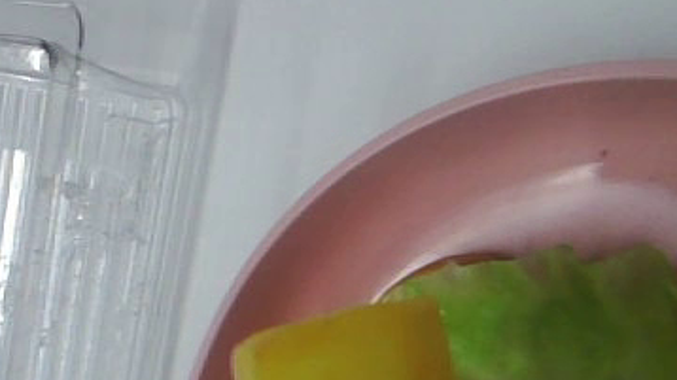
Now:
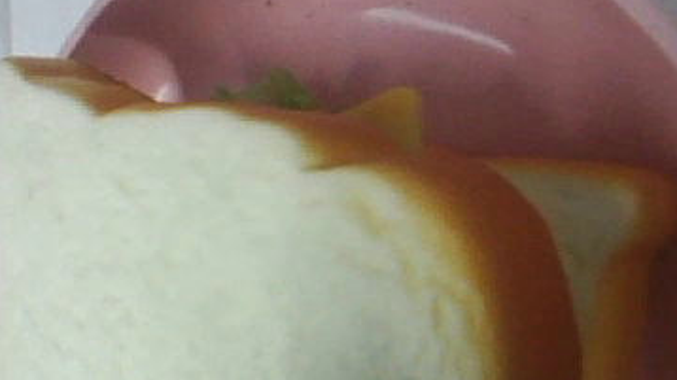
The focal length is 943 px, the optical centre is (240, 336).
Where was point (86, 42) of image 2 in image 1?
[381, 150]
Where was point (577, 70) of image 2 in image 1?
out of view
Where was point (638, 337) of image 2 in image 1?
out of view
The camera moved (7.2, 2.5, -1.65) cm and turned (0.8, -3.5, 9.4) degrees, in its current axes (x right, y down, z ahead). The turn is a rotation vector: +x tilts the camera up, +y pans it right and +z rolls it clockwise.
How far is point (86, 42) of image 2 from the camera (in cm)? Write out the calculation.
Same point in image 1: (381, 150)
Lens distortion: small
With the camera's turn undone = (381, 150) rotated by (-0.8, 3.5, -9.4) degrees = (408, 136)
Shift in x = 408 - 86 = 322 px
Pixels from centre = 408 - 240 = 168 px
Depth = (focal length × move right - pixels from centre × move ahead) / shift = (943 × 7.2 - 168 × (-1.65)) / 322 = (6789.6 - (-277.2)) / 322 = 7066.8 / 322 = 21.9 cm
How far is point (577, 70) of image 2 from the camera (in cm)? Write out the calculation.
Same point in image 1: out of view, so can't triangulate
Estimated depth ≈ 15.7 cm
